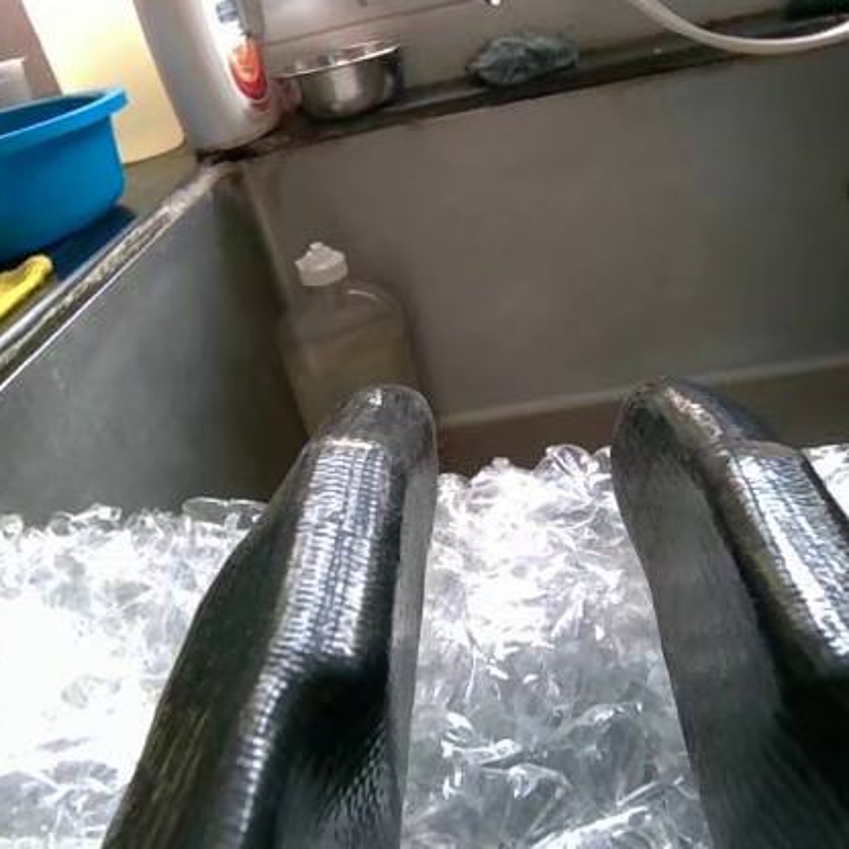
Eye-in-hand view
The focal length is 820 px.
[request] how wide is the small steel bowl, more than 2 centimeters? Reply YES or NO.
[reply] YES
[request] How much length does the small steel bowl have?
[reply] Measured along its longest side, the small steel bowl is about 6.7 centimeters.
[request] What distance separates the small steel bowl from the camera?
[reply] From the viewpoint of this photo, the small steel bowl is 49.8 centimeters away.
